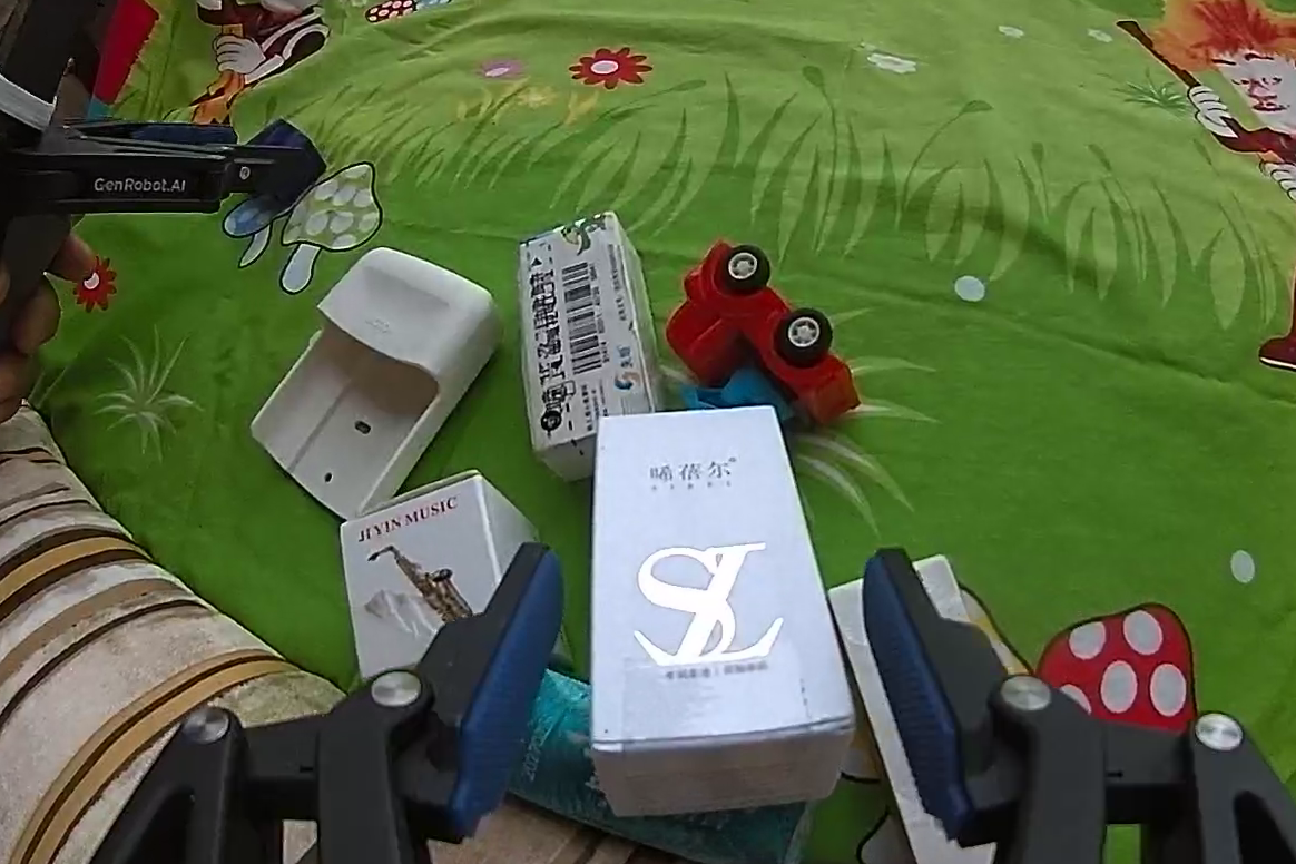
If I'm looking through this camera, how far away is the white plastic holder at (411, 332)?
a: 4.1 inches
b: 7.6 inches
=> b
How wide is the silver SL box at (719, 684), for grasping purposes?
a: 0.8 inches
b: 0.4 inches
c: 1.6 inches
=> c
Of the silver SL box at (719, 684) and the red toy car at (733, 316), which has the smaller depth?
a: the red toy car
b: the silver SL box
=> b
how far is the white plastic holder at (411, 332) from the red toy car at (733, 316) in real life
a: 11.5 inches
b: 3.8 inches
c: 6.7 inches
=> b
